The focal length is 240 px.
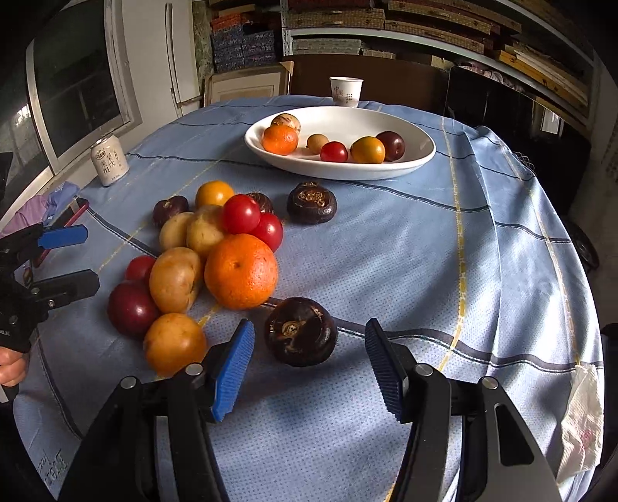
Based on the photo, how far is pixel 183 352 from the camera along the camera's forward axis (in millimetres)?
109

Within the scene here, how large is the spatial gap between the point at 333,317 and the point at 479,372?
0.354ft

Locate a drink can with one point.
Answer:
(109, 160)

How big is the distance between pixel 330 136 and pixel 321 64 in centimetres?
111.9

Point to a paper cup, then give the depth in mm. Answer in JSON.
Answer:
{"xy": [346, 91], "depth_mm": 401}

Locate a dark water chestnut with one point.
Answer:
(301,332)

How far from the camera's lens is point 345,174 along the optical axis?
215 millimetres

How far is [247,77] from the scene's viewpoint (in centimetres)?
109.6

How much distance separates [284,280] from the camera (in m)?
0.170

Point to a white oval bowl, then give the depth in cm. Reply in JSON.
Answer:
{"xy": [348, 173], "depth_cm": 21.1}

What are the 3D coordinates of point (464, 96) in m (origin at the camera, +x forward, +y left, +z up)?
(0.744, -0.736, 0.800)

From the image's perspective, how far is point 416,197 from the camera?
232 mm

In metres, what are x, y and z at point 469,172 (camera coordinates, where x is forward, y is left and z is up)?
(0.265, -0.224, 0.130)

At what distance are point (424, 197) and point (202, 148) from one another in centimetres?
35.1

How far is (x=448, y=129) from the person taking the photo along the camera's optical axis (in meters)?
0.418

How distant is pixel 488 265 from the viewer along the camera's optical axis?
0.503 feet

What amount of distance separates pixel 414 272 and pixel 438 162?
231 millimetres

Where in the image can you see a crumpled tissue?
(583, 417)

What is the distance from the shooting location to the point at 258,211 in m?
0.150

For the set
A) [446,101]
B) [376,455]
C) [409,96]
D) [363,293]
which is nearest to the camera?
[376,455]

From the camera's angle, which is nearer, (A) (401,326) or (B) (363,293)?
(A) (401,326)

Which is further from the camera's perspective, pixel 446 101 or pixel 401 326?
pixel 446 101
